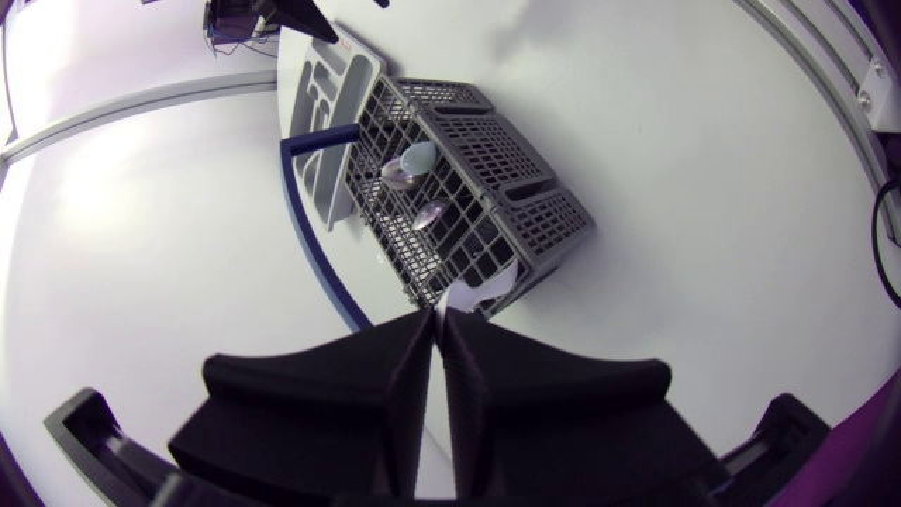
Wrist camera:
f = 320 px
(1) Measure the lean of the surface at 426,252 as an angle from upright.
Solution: 86°.
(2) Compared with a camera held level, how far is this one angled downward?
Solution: 40°.
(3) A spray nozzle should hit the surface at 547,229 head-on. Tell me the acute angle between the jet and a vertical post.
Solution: 89°.
